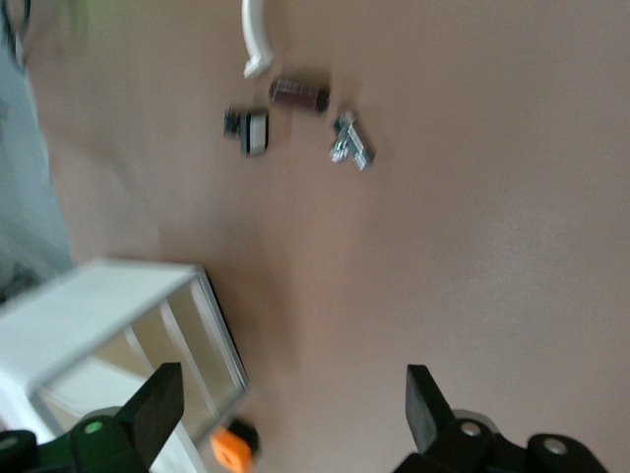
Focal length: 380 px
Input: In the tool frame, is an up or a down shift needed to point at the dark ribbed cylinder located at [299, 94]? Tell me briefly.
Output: Move up.
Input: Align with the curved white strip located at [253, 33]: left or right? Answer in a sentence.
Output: For alignment with the curved white strip located at [253, 33], the direction of travel is left.
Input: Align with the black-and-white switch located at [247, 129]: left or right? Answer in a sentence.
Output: For alignment with the black-and-white switch located at [247, 129], the direction of travel is left.
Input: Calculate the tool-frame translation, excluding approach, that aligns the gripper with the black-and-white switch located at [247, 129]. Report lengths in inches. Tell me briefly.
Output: The gripper should go 2.9 in left and 6.6 in up.
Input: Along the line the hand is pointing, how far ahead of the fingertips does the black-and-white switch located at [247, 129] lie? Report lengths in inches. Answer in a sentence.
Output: The approach-axis offset between the TCP and the black-and-white switch located at [247, 129] is 11.8 in.
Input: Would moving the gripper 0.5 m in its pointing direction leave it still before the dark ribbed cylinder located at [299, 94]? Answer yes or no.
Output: No.
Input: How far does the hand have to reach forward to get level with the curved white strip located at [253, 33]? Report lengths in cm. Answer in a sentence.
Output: The curved white strip located at [253, 33] lies ahead of the gripper tips, along the gripper axis, by 26.3 cm.
